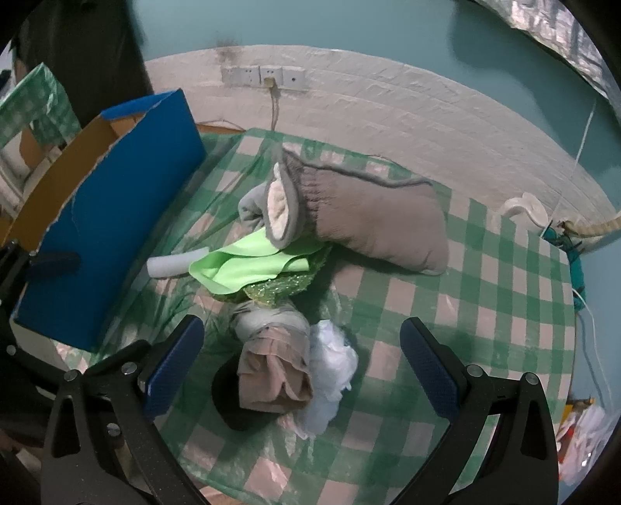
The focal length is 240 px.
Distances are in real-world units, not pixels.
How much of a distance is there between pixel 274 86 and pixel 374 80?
0.339m

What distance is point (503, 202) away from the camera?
0.614 metres

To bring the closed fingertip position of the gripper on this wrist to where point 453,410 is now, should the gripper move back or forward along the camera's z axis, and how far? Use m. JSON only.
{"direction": "back", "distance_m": 0.076}

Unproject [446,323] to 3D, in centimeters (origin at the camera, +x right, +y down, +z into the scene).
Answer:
(15.5, 7.6, 21.1)

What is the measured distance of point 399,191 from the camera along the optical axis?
0.733 feet

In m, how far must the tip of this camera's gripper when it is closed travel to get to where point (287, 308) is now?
0.042

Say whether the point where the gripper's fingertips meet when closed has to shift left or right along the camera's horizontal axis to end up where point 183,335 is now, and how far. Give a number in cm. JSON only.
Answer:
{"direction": "left", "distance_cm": 5.0}

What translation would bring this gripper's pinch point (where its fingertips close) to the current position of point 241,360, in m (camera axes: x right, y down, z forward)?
(-0.035, 0.026, -0.003)

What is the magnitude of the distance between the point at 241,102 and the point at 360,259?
838 mm

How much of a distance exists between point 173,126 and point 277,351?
0.878 feet

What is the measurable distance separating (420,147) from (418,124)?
0.281 ft

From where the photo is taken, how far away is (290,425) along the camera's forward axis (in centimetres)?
16.3

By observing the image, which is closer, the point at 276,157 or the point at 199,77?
the point at 276,157

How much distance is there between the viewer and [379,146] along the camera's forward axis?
0.724 m

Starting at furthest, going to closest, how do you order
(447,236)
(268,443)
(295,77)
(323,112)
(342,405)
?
(323,112)
(295,77)
(447,236)
(342,405)
(268,443)

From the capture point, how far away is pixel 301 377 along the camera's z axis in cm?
12.2

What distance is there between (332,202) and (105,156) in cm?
21.4

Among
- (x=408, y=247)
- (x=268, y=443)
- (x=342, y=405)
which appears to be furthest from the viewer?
(x=408, y=247)

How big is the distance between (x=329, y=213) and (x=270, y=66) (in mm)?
726

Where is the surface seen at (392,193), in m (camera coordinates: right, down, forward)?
(0.088, -0.055, 0.212)

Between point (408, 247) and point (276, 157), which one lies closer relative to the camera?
point (276, 157)

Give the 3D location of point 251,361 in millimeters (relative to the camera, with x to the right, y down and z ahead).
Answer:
(-28, 63, 125)

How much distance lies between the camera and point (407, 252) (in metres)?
0.204

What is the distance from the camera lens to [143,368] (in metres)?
0.064

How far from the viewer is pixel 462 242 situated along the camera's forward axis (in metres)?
0.247

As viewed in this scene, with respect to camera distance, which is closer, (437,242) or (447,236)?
(437,242)

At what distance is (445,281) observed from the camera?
0.763ft
